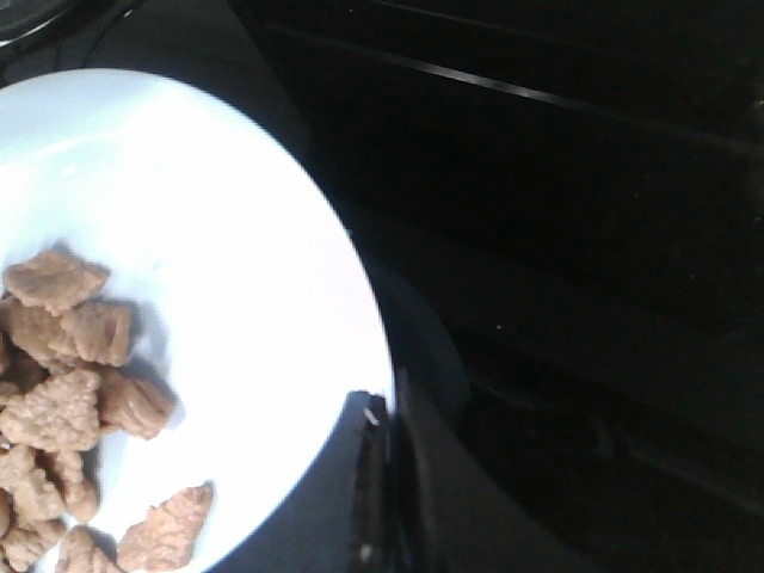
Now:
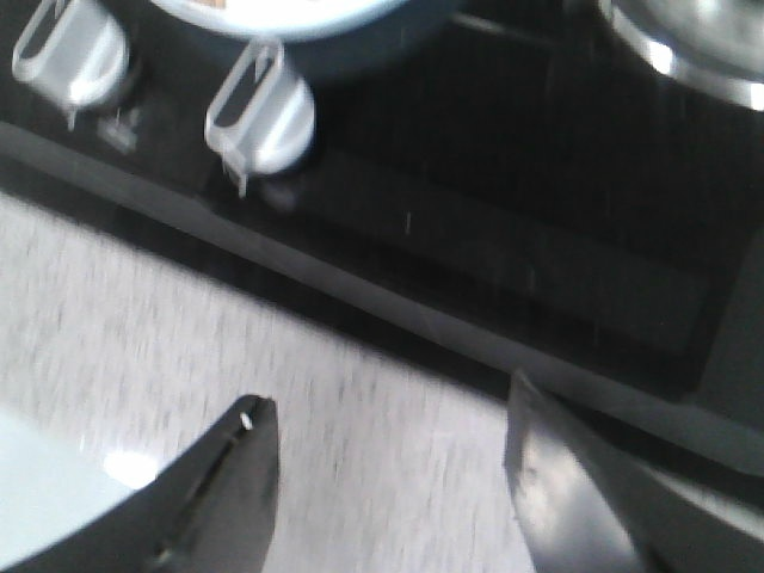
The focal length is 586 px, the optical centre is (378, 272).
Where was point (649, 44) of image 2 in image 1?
out of view
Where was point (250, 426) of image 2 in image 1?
on the gripper
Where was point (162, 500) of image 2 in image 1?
on the gripper
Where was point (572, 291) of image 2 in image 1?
out of view
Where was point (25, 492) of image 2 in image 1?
out of view
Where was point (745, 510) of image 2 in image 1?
out of view
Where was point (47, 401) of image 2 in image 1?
out of view
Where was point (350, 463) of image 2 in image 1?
out of view
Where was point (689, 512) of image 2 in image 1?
on the gripper
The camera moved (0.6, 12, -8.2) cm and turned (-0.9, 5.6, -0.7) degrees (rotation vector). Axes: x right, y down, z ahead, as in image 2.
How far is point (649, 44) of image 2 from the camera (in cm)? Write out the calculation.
Same point in image 1: out of view, so can't triangulate
Depth ≈ 23.8 cm
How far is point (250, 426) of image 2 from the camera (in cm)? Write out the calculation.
Same point in image 1: it moves with the camera, so can't triangulate
Depth ≈ 9.7 cm
